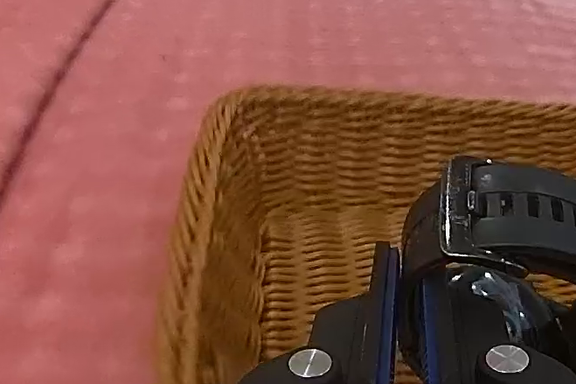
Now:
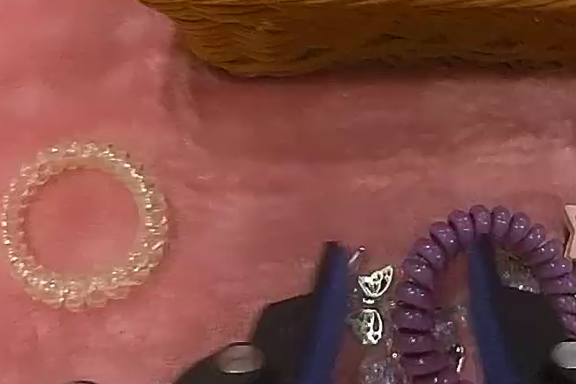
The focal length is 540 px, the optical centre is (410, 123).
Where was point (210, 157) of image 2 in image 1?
out of view
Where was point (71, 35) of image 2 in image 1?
[133, 380]
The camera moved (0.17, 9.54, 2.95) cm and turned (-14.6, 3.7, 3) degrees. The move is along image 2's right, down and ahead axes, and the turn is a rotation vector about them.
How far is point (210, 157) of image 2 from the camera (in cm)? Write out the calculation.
In image 1: out of view, so can't triangulate
Estimated depth ≈ 14.7 cm
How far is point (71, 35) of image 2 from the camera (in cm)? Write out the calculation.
In image 1: (133, 380)
Lens distortion: too large to triangulate
Estimated depth ≈ 16.6 cm
